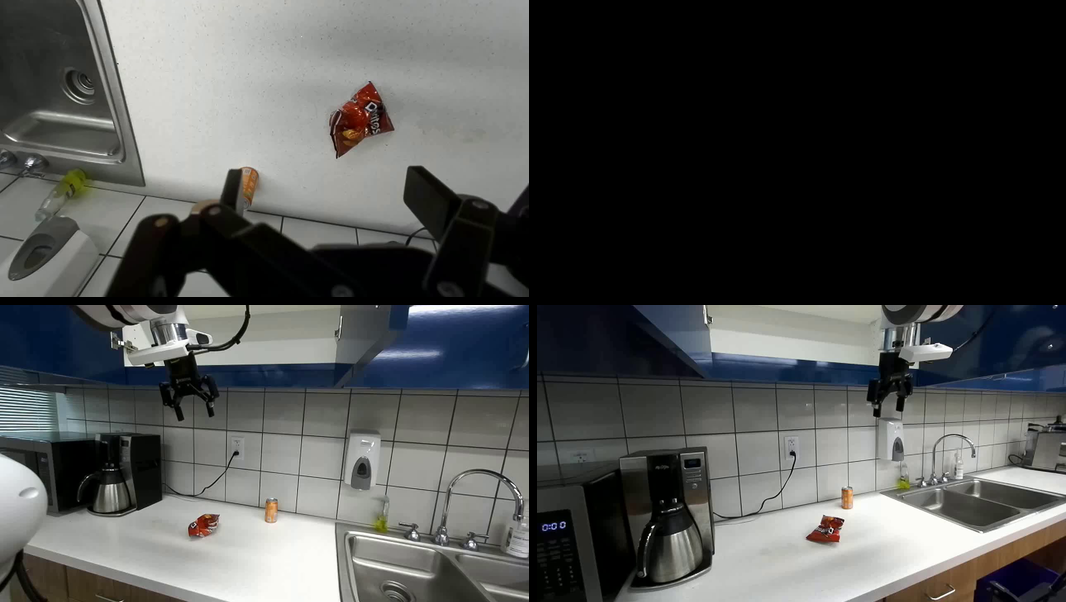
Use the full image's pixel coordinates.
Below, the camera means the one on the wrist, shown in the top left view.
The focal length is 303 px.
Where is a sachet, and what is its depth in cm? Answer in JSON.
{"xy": [361, 118], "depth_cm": 58.4}
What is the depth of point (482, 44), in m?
0.509
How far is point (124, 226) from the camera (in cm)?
77.4
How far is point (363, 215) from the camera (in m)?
0.780
